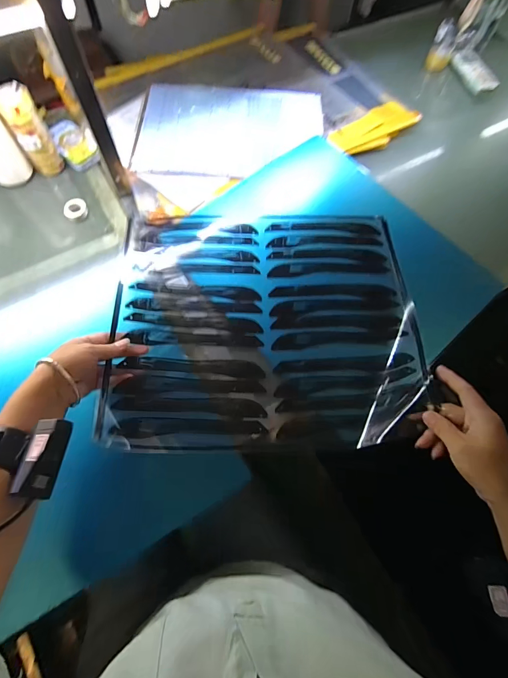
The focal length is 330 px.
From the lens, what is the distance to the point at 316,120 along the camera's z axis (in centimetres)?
69.6

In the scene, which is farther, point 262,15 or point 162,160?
point 262,15

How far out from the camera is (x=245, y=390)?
48.9 cm

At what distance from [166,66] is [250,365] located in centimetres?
73.8

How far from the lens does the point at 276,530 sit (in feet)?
1.844

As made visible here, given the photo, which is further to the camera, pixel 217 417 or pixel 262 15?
pixel 262 15

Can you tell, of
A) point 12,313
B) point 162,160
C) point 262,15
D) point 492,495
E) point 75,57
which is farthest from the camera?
point 262,15

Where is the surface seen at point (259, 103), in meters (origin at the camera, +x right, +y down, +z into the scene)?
(0.012, -0.508, 0.720)

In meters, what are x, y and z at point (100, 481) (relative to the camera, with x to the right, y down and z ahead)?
(-0.213, 0.196, 0.461)

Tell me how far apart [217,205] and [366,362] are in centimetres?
39.5

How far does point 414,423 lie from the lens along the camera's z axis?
1.389ft

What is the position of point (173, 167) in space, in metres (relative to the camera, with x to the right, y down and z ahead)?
(-0.155, -0.331, 0.645)

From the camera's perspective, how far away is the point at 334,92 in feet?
2.423

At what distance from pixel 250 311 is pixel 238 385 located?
12.5cm

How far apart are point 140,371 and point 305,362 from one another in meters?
0.244

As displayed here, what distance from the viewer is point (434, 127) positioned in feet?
3.186

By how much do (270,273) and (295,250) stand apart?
2.68 inches

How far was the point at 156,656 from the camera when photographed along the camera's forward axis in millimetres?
224

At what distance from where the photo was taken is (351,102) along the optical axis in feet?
2.397

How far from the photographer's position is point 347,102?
73.3 cm

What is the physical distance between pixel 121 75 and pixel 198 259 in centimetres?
51.7

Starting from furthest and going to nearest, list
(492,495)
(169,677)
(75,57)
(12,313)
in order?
1. (12,313)
2. (75,57)
3. (492,495)
4. (169,677)

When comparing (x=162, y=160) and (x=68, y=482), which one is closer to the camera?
(x=68, y=482)
